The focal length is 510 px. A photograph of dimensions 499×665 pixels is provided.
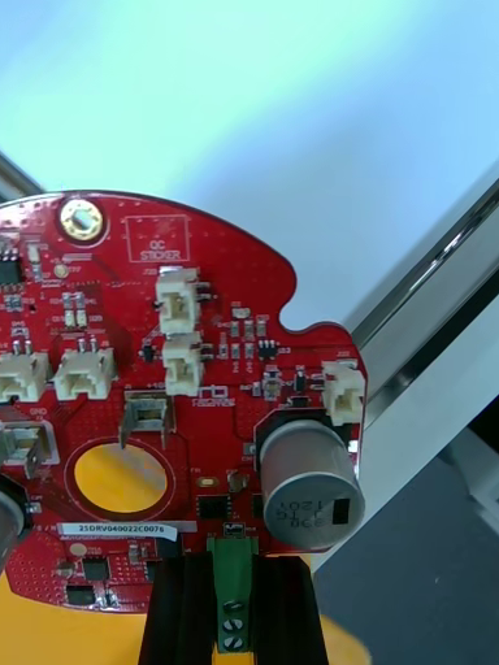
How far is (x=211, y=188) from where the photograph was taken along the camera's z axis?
0.218 meters

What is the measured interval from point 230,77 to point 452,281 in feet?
0.437

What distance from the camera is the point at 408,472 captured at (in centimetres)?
29.7

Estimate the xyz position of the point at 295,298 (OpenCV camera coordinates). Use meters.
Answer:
(0.022, -0.016, 0.240)

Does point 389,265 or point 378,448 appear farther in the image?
point 378,448

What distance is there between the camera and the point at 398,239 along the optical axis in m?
0.246

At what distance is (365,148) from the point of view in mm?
229

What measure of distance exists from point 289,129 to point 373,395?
12.3cm

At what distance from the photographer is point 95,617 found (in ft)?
0.880

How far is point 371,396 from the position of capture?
0.234 m

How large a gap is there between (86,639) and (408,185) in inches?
11.31

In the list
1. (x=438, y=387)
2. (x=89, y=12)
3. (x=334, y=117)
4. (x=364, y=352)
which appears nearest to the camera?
(x=89, y=12)

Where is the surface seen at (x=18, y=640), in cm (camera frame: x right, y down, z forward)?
(-12.1, 16.2, 26.2)

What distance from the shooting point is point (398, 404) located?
0.277 m

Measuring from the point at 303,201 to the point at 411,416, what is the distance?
0.437 ft

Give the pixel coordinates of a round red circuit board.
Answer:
[131,383]

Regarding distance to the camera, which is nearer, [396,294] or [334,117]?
[334,117]

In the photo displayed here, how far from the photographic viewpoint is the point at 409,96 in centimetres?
22.6
